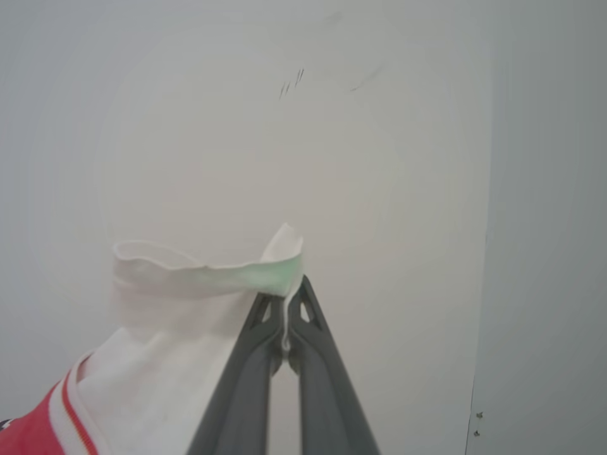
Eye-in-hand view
Prompt: Work out how far the point at (300, 183) is from the camera's viewpoint.
Options: 180 mm | 127 mm | 363 mm | 256 mm
Response: 363 mm

Prompt: Range to the point at (336, 107)?
Options: 204 mm | 362 mm
Response: 362 mm

Prompt: Let me know the depth of the point at (368, 157).
Options: 194 mm | 363 mm
Response: 363 mm

Prompt: Depth estimate for the point at (343, 110), please.
Options: 362 mm | 245 mm
Response: 362 mm

Prompt: What's the camera depth reading for the point at (404, 242)?
Options: 366 mm | 617 mm | 1042 mm
Response: 366 mm

Prompt: the depth at the point at (450, 219)?
Options: 78 mm | 169 mm | 368 mm | 800 mm
Response: 368 mm

